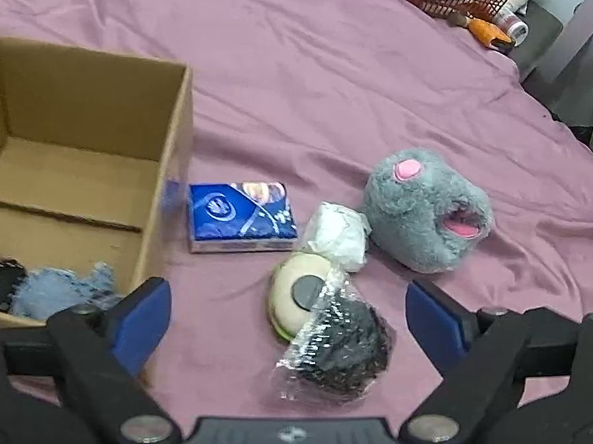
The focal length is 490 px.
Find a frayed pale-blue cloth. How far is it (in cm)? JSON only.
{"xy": [66, 290], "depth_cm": 24.3}
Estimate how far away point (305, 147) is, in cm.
36.9
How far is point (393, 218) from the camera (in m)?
0.307
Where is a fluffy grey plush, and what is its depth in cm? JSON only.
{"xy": [427, 211], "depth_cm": 29.9}
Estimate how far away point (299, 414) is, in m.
0.258
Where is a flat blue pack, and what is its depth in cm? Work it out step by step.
Position in the image: (240, 218)
Edge pixels: (187, 218), (292, 216)
Span in the image = √((292 − 187)² + (218 − 216)²) = 105 px
Real span ≈ 6.9 cm
Distance = focal length × real span ÷ span in the image = 490 × 6.9 ÷ 105 = 32.2 cm
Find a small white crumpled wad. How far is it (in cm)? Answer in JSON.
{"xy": [339, 234], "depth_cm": 31.3}
